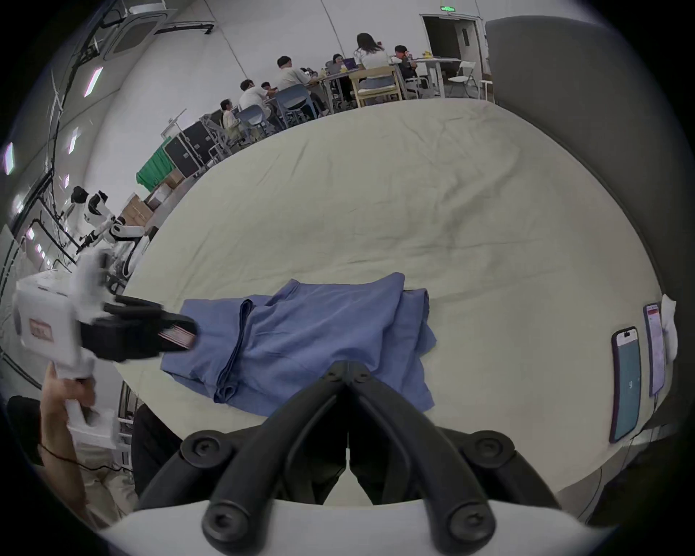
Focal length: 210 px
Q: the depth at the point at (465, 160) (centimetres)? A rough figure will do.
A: 37
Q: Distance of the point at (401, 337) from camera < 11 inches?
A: yes
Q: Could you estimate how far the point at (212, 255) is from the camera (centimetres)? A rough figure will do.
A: 45
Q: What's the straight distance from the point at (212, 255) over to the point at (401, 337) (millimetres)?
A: 483
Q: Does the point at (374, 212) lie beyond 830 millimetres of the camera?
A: no
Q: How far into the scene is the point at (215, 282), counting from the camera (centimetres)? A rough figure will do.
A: 38
